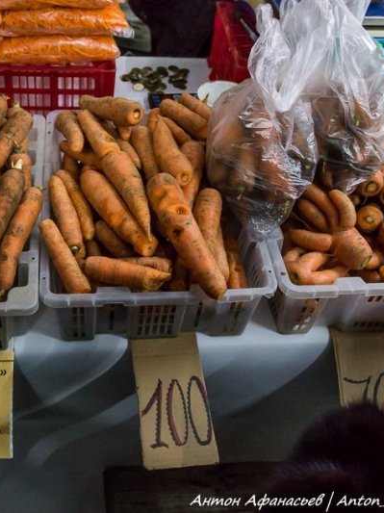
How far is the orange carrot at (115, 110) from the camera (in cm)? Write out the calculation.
Edges: (79, 102), (143, 117)
Physical span ≈ 14.3 cm
Apparent span = sqrt((143 - 79)^2 + (117 - 102)^2) = 66 px
Focal length ≈ 560 px
Distance = focal length * physical span / apparent span = 560 * 14.3 / 66 = 121.3 cm
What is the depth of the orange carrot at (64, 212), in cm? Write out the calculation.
Edges: (51, 175), (80, 259)
Physical span ≈ 17.4 cm
Apparent span = sqrt((80 - 51)^2 + (259 - 175)^2) = 89 px
Distance = focal length * physical span / apparent span = 560 * 17.4 / 89 = 109.5 cm
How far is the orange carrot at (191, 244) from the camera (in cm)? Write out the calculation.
Edges: (156, 174), (217, 299)
Physical span ≈ 25.4 cm
Apparent span = sqrt((217 - 156)^2 + (299 - 174)^2) = 139 px
Distance = focal length * physical span / apparent span = 560 * 25.4 / 139 = 102.3 cm
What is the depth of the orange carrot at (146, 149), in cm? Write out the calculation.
Edges: (136, 125), (151, 177)
Physical span ≈ 11.6 cm
Apparent span = sqrt((151 - 136)^2 + (177 - 125)^2) = 54 px
Distance = focal length * physical span / apparent span = 560 * 11.6 / 54 = 120.3 cm
